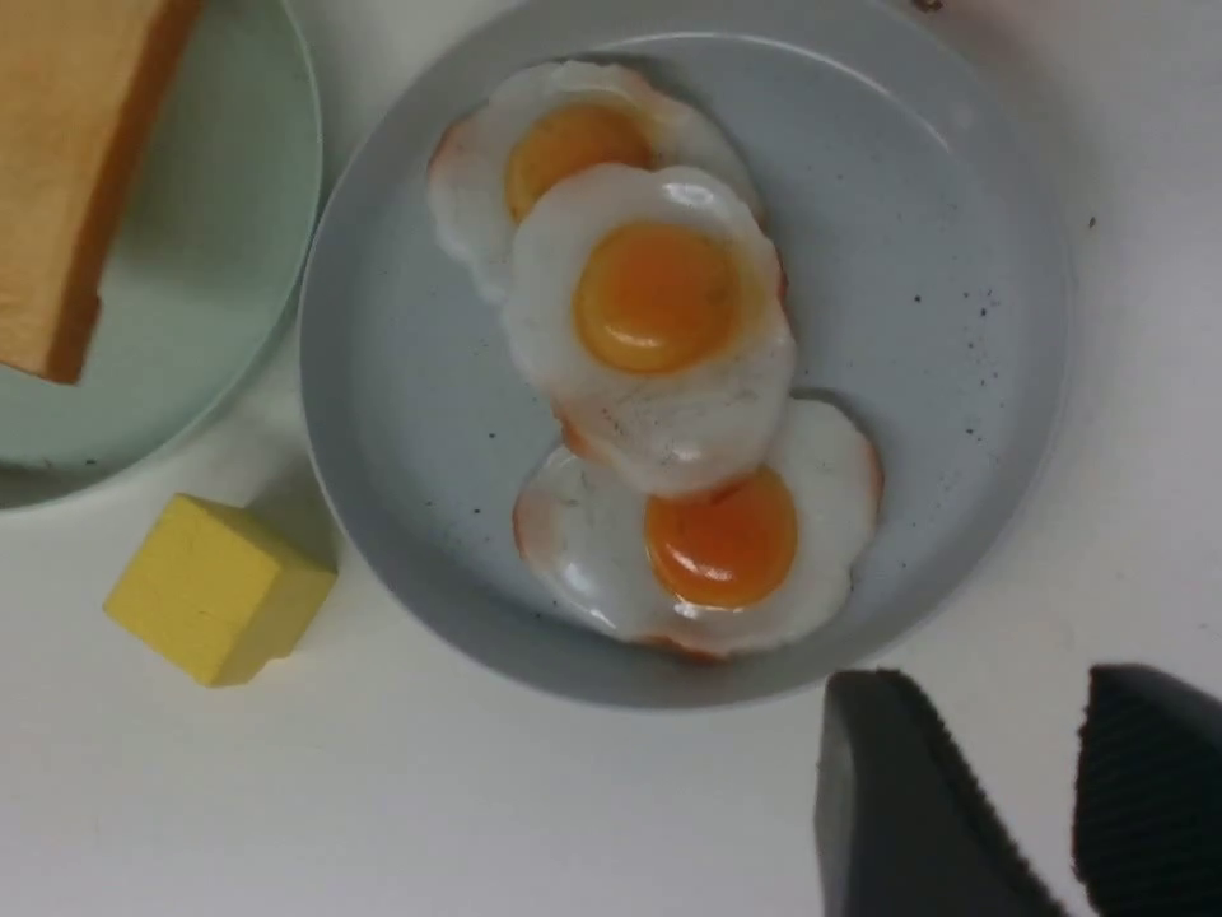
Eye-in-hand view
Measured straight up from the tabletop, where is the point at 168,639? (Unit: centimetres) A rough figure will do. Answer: ~4 cm
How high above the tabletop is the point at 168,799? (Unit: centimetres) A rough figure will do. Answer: ~0 cm
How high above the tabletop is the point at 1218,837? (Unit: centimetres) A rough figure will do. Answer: ~18 cm
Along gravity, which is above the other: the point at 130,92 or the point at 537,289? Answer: The point at 130,92
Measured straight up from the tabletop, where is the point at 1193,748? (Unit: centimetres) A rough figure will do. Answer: ~18 cm
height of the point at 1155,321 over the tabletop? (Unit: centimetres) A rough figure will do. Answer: ~0 cm
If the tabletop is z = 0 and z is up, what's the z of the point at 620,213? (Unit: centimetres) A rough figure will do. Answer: ~2 cm
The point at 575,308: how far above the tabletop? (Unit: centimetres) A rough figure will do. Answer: ~2 cm
